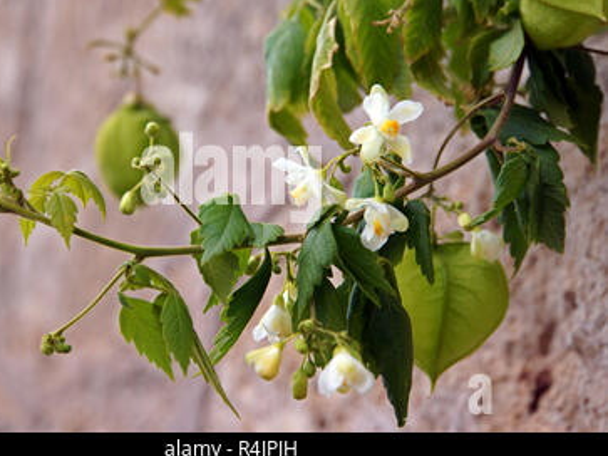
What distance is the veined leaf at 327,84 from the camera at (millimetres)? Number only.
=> 423
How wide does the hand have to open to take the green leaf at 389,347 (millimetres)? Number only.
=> 14
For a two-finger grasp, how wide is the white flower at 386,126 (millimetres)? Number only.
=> 19
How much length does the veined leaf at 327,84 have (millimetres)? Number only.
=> 44
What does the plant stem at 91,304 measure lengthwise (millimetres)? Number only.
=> 27
